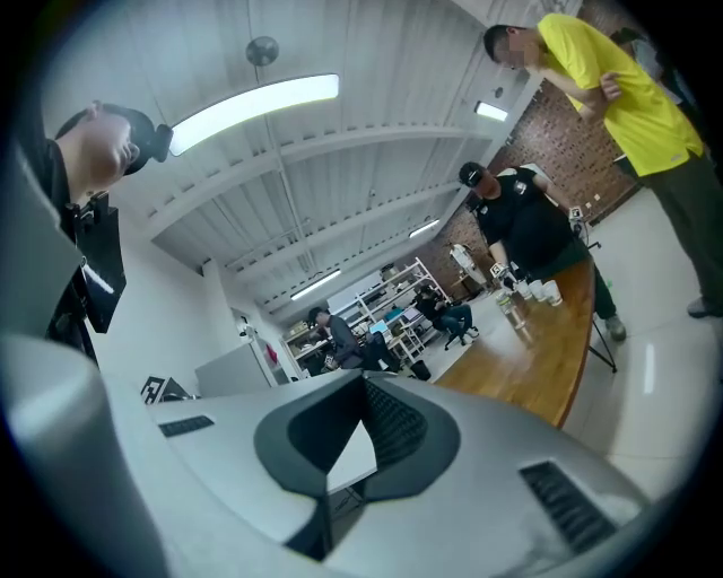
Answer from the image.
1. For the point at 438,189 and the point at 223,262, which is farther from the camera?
The point at 438,189
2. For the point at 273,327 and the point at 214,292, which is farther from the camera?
The point at 273,327
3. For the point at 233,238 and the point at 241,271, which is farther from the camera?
The point at 241,271
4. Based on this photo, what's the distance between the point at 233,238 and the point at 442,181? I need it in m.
4.3 m
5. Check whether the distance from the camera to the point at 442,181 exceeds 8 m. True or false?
False
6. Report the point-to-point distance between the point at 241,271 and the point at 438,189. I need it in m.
4.5 m
